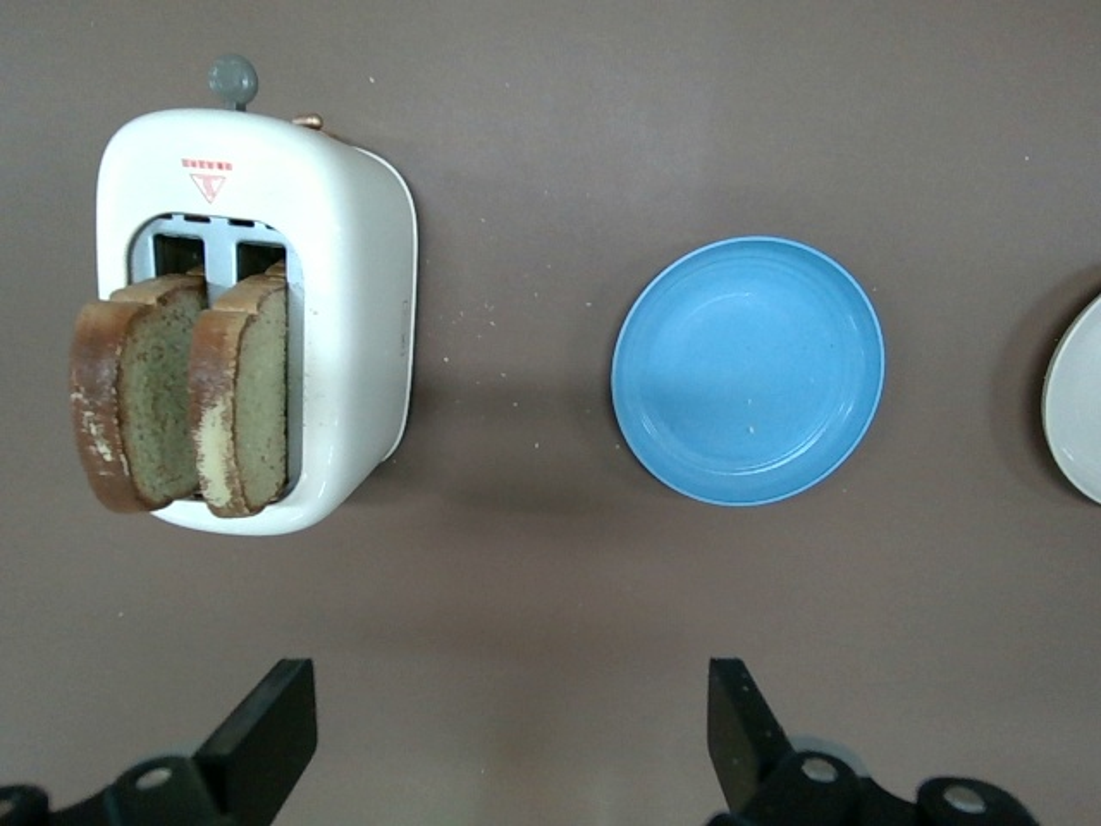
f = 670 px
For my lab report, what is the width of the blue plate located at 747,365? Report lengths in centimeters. 19.8
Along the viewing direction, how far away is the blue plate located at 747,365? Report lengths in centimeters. 49.9
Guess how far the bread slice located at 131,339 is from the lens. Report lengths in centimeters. 27.8
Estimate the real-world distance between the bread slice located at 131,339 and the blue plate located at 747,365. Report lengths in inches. 15.4
